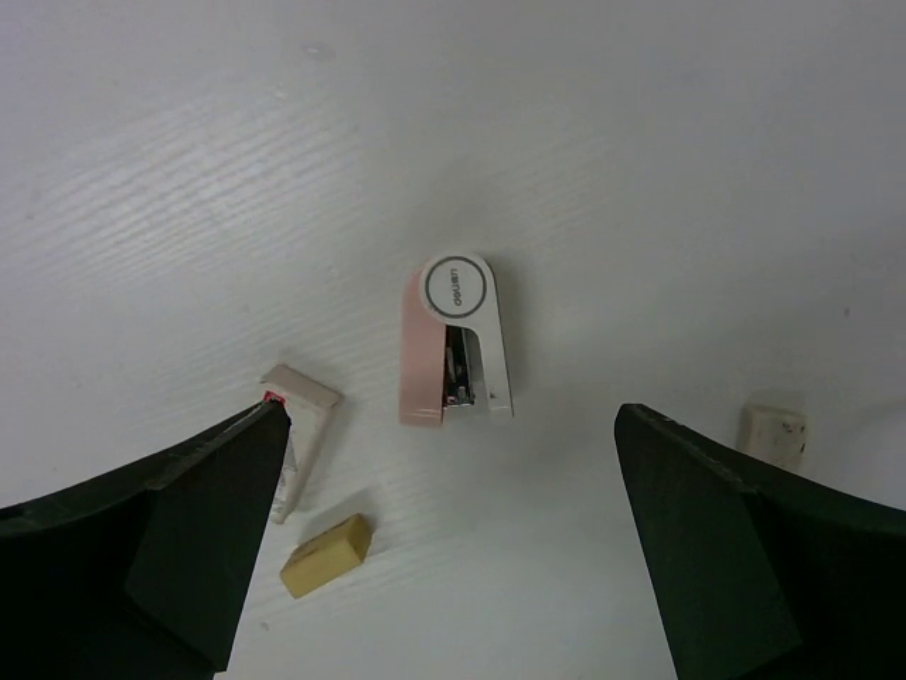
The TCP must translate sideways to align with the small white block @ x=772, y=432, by 0.121 m to the right.
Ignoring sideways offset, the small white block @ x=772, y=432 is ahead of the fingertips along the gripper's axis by 0.028 m.
